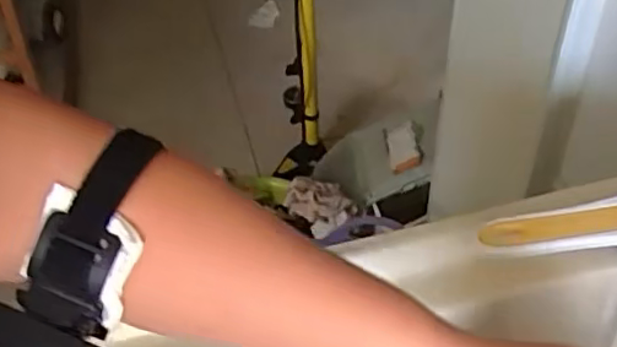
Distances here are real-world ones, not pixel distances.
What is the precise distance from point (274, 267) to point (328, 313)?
3.3 cm

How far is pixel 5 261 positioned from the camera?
0.316 meters

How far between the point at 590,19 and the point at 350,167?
0.740m

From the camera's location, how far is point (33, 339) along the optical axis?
322mm

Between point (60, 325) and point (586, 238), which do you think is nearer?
point (60, 325)

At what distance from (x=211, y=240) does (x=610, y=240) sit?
297 mm

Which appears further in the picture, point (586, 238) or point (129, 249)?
point (586, 238)

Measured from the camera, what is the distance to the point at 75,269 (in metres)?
0.312

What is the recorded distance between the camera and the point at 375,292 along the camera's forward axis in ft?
1.100

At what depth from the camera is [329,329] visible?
0.332 m

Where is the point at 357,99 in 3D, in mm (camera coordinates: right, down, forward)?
(124, -189, 1801)

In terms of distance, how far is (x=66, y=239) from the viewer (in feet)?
1.003

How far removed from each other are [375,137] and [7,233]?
1190 millimetres

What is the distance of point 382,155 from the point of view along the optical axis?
1.431m

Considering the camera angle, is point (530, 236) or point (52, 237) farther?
point (530, 236)

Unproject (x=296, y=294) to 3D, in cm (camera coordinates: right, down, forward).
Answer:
(-0.6, 5.6, 33.0)

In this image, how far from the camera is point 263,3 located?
2.241 metres

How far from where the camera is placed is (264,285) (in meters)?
0.329

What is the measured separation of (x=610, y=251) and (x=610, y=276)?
2.0 centimetres

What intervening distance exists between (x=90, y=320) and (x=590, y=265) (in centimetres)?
34.6

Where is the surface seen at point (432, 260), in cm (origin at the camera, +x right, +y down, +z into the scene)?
(8.7, 6.1, 50.6)
